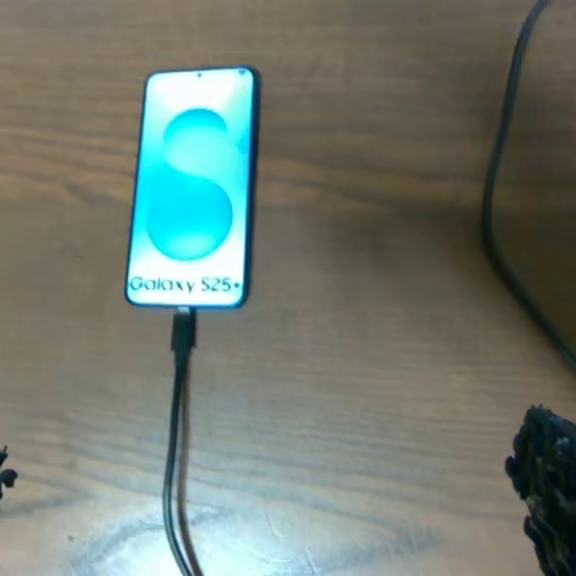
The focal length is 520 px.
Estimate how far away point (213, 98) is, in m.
0.337
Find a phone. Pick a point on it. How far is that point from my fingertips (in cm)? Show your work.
Where the fingertips would meet: pixel (234, 476), depth: about 9.5 cm
Phone: pixel (188, 261), depth: about 31.7 cm
Forward = object depth - fingertip depth = 31.7 - 9.5 = 22.2 cm
Right of the fingertips: about -2.8 cm
Down from the fingertips: about -5.0 cm
Straight-line distance = sqrt(forward^2 + right^2 + down^2) = sqrt(22.2^2 + (-2.8)^2 + (-5.0)^2) = 22.9 cm
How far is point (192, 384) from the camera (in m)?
0.309
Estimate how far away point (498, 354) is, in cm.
28.7
